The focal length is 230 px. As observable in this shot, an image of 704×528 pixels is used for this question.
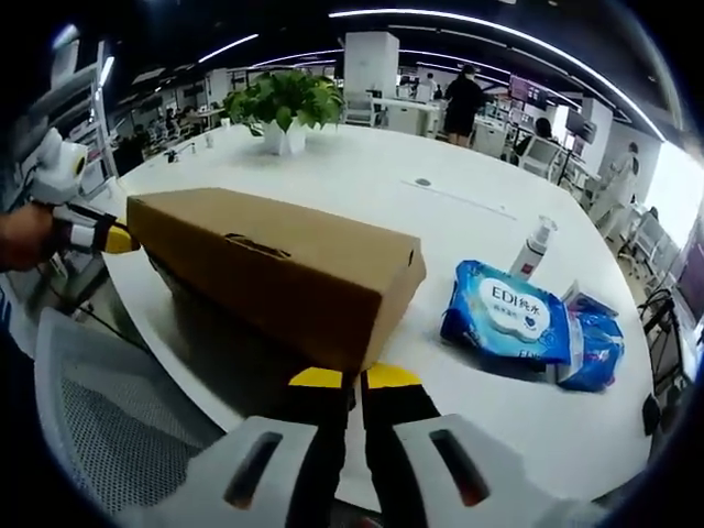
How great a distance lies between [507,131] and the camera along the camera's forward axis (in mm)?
2250

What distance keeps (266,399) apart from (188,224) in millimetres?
169

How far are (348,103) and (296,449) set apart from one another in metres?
3.61

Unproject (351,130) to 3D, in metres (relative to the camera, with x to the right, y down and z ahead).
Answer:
(-0.007, -0.608, 0.968)

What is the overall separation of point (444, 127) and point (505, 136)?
0.84 metres

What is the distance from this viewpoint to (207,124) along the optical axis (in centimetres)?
424.6

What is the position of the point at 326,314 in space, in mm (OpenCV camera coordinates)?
(-11, 23, 94)

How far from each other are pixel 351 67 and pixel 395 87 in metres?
1.14

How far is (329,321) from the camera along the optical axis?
0.10 meters

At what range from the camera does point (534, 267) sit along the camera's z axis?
0.792 feet

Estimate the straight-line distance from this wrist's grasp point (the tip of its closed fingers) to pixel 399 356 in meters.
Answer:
0.11

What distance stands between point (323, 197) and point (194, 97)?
6915 mm

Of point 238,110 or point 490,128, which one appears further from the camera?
point 490,128

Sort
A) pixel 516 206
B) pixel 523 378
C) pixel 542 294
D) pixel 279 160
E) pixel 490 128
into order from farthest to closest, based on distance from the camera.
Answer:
pixel 490 128, pixel 279 160, pixel 516 206, pixel 542 294, pixel 523 378

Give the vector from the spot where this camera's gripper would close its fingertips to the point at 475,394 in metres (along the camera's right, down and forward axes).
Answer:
(0.115, 0.083, 0.056)

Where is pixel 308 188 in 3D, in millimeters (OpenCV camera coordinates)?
(-98, -158, 491)

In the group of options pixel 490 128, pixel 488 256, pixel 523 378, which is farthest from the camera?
pixel 490 128

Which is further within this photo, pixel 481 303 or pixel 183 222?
pixel 481 303

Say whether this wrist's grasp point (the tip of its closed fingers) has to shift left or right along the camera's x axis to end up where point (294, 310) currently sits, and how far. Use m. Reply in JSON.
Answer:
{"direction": "left", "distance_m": 0.038}

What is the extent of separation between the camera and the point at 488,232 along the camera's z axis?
392mm

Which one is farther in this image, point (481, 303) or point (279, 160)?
point (279, 160)

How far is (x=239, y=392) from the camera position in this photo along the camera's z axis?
0.18m

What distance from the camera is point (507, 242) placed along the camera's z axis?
371mm

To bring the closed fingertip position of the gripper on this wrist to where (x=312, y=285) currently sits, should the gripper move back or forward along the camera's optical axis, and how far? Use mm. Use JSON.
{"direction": "back", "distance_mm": 34}

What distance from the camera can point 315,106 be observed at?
57.5 cm

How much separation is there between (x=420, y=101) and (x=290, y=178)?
5067mm

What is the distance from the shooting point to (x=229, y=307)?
0.12 metres
